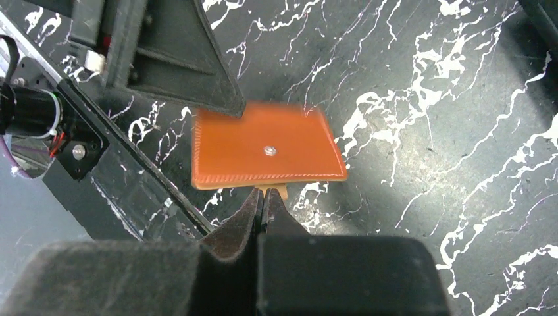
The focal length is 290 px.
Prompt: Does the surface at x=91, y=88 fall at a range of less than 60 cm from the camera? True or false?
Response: True.

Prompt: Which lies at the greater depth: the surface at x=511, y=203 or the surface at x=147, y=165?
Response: surface at x=147, y=165

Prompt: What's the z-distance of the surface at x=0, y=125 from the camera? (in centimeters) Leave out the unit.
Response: 31.0

